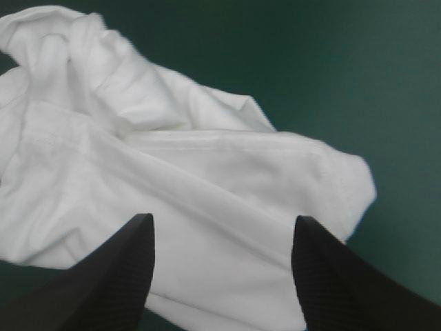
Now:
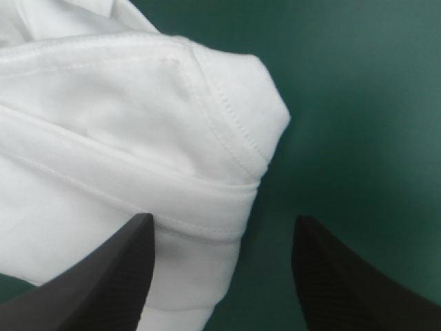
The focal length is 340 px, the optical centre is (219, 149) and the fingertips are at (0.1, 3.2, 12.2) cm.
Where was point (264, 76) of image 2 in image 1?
[366, 170]
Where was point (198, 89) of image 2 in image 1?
[328, 175]
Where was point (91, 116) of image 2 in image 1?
[245, 182]
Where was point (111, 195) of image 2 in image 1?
[251, 238]
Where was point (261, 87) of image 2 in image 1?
[363, 176]
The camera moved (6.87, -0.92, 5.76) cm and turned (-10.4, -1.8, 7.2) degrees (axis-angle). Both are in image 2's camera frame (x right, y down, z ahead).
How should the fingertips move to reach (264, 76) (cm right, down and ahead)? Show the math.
Same point in image 1: (366, 170)
Lens distortion: small
Corrected for the turn = (366, 170) rotated by (10.4, 1.8, -7.2) degrees = (378, 88)
Parallax in x = 378 - 264 = 114 px
Pixels from centre = 378 - 219 = 159 px
Depth = (focal length * move right - pixels from centre * move ahead) / parallax = (340 * 6.87 - 159 * 5.76) / 114 = (2335.8 - 915.84) / 114 = 1419.96 / 114 = 12.5 cm
Right of the camera = (x - centre x) * depth / focal length = (264 - 219) * 12.5 / 340 = 1.7 cm
Down from the camera = (y - centre y) * depth / focal length = (76 - 149) * 12.5 / 340 = -2.7 cm
From the fingertips = (right, down, depth) - fingertips = (1.7, -2.7, 12.5) - (0.1, 3.2, 12.2) = (1.6, -5.9, 0.3) cm
Between the fingers? no
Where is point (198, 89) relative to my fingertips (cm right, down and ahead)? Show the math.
Same point in image 1: (328, 175)
Lens distortion: small
Corrected for the turn = (328, 175) rotated by (10.4, 1.8, -7.2) degrees = (339, 98)
Parallax in x = 339 - 198 = 141 px
Pixels from centre = 339 - 219 = 120 px
Depth = (focal length * move right - pixels from centre * move ahead) / parallax = (340 * 6.87 - 120 * 5.76) / 141 = (2335.8 - 691.2) / 141 = 1644.6 / 141 = 11.7 cm
Right of the camera = (x - centre x) * depth / focal length = (198 - 219) * 11.7 / 340 = -0.7 cm
Down from the camera = (y - centre y) * depth / focal length = (89 - 149) * 11.7 / 340 = -2.1 cm
From the fingertips = (right, down, depth) - fingertips = (-0.7, -2.1, 11.7) - (0.1, 3.2, 12.2) = (-0.8, -5.3, -0.5) cm
Between the fingers? no
